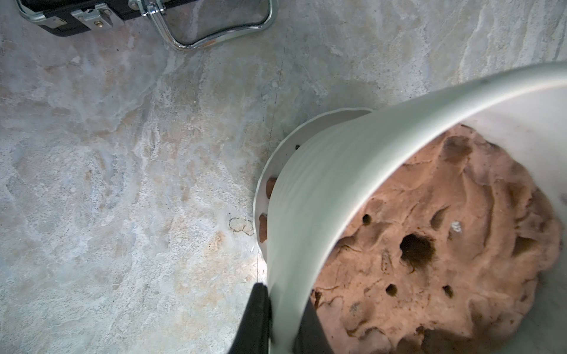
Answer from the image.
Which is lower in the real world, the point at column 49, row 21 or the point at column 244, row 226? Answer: point at column 244, row 226
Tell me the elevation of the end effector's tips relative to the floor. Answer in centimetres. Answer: 14.2
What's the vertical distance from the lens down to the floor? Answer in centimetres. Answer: 22.6
